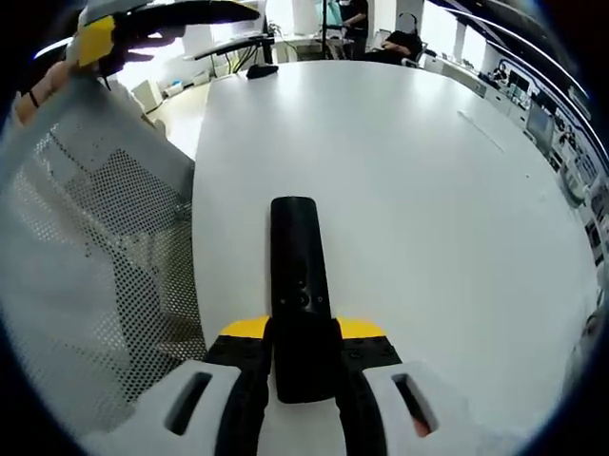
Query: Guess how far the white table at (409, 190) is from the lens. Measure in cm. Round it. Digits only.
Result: 18
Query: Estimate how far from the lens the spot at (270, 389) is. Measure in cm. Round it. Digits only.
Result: 10
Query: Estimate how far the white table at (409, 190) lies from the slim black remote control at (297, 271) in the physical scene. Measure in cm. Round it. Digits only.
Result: 14
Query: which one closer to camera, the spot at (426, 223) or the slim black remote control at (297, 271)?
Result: slim black remote control at (297, 271)
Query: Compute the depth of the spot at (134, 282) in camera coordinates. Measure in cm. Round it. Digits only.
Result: 12
